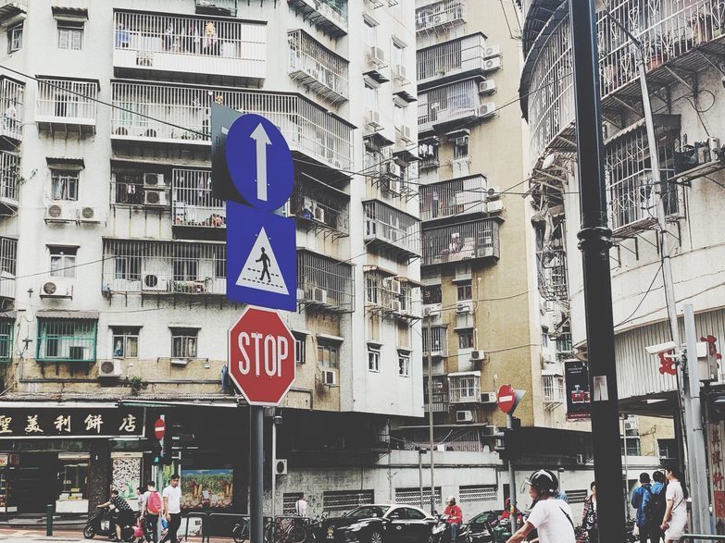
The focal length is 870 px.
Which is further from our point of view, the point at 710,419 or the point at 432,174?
the point at 432,174

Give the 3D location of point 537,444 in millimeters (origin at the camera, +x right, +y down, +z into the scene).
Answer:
(9248, 9184, 46106)

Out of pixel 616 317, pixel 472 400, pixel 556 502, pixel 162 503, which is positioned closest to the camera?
pixel 556 502

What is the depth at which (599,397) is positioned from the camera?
15.3 ft

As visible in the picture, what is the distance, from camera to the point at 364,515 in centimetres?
2405

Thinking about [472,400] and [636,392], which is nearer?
[636,392]

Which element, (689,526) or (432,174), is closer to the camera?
(689,526)

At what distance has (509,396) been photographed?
555 inches

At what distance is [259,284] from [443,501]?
35.9 m

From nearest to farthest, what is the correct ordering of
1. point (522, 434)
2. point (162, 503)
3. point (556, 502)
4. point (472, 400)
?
point (556, 502), point (522, 434), point (162, 503), point (472, 400)

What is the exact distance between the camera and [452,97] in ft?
156

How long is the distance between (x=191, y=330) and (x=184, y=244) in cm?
307

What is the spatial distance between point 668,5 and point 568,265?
7236 millimetres

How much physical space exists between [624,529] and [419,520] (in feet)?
66.5

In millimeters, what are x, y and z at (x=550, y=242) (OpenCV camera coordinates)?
(4924, -732, 23285)

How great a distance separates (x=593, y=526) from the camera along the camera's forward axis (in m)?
16.5

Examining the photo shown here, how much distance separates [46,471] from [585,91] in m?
29.6

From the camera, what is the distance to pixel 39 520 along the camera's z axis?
97.8 ft

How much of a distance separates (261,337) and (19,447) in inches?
1121

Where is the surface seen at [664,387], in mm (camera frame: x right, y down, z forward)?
(5845, 2259, 17100)

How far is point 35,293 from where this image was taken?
29353mm

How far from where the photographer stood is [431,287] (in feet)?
156

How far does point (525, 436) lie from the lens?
43.1ft
